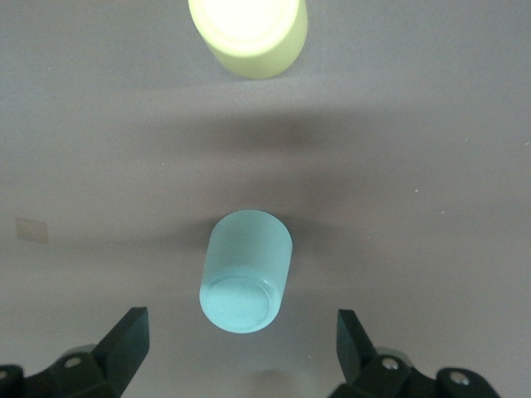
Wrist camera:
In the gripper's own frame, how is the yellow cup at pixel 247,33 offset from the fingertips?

0.1 centimetres right, then 14.5 centimetres up, then 1.8 centimetres forward

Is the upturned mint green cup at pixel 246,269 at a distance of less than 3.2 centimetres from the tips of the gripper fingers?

nope

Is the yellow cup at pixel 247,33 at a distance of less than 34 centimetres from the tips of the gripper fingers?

yep

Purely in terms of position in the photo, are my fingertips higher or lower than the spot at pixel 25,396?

higher

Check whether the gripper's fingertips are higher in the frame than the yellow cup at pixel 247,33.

nope

